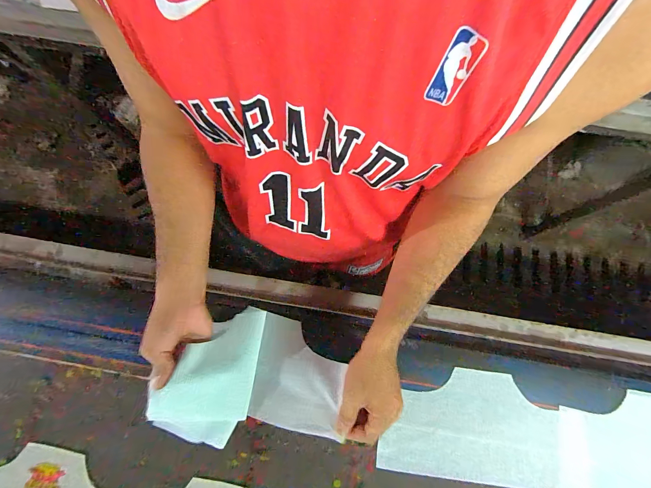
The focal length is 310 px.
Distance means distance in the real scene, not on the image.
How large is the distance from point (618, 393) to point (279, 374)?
530mm

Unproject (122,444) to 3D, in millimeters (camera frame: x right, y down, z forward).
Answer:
(-306, 303, 469)

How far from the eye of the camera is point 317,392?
458 mm

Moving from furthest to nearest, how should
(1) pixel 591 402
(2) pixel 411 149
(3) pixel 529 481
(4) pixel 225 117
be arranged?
1. (1) pixel 591 402
2. (3) pixel 529 481
3. (4) pixel 225 117
4. (2) pixel 411 149

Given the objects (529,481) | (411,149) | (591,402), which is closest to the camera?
(411,149)

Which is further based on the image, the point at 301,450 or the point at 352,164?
the point at 301,450

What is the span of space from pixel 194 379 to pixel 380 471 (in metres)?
0.30

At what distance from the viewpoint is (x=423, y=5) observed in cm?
16.0

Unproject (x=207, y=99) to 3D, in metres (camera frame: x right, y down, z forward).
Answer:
(-0.096, -0.117, 0.253)

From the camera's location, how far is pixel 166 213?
41.7cm

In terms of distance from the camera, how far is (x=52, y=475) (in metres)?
0.45

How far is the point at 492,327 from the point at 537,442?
0.17 meters

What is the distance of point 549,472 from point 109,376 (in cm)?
67.6

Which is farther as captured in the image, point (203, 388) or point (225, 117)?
point (203, 388)

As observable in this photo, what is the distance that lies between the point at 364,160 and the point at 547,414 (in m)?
0.50

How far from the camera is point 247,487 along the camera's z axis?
17.84 inches

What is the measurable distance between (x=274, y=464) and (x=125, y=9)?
0.55 meters

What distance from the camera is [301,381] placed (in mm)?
471

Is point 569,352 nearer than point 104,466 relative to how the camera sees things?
No

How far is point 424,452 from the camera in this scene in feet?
1.52

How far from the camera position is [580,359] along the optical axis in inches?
19.83

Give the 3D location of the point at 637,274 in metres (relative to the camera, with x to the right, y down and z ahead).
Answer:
(1.333, 0.130, 1.324)

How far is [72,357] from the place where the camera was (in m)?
0.49
